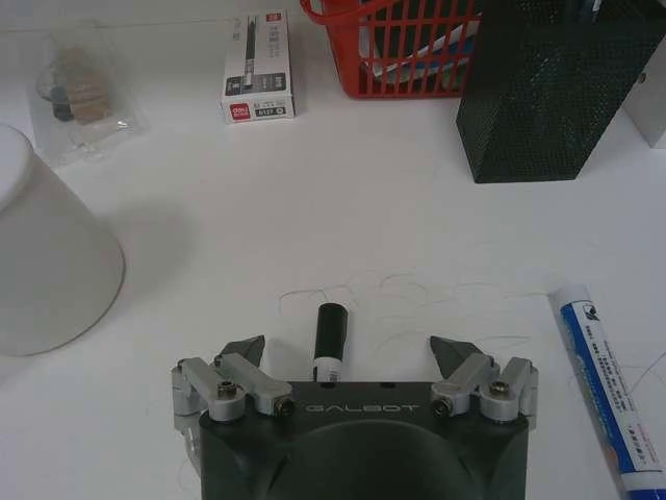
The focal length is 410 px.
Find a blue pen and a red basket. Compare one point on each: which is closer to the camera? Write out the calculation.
Blue pen: at (609, 369), depth ≈ 19.5 cm
Red basket: at (402, 56), depth ≈ 30.6 cm
Compare the depths: 19.5 < 30.6
Answer: blue pen
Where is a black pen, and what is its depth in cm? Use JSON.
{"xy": [330, 339], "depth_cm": 21.2}
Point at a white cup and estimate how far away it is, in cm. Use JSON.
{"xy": [46, 261], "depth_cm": 19.7}
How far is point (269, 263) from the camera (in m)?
0.26
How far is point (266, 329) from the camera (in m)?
0.23
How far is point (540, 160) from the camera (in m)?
0.27
